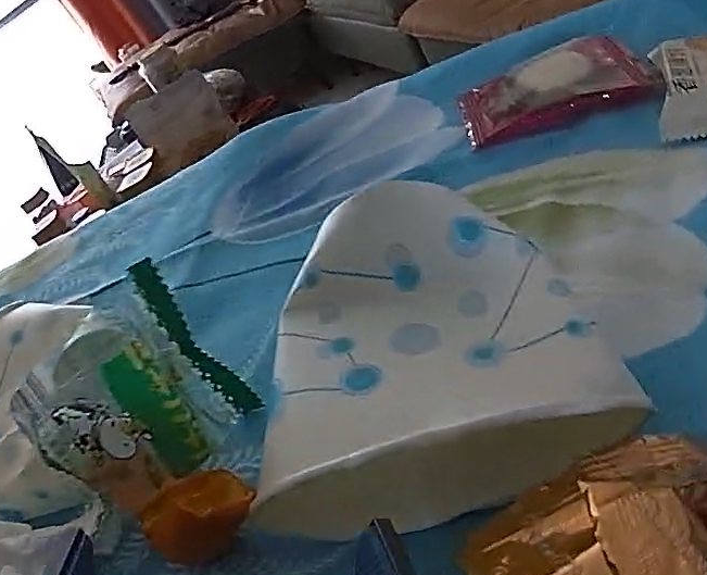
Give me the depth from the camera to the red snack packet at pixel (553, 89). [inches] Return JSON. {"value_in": 10.4}
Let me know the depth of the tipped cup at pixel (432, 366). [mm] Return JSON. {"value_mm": 146}
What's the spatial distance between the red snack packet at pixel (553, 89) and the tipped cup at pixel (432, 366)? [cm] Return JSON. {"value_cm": 16.9}
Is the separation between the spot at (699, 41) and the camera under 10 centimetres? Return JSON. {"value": false}
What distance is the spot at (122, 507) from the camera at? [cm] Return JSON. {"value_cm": 17.0}
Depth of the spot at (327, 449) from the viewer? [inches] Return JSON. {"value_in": 5.5}
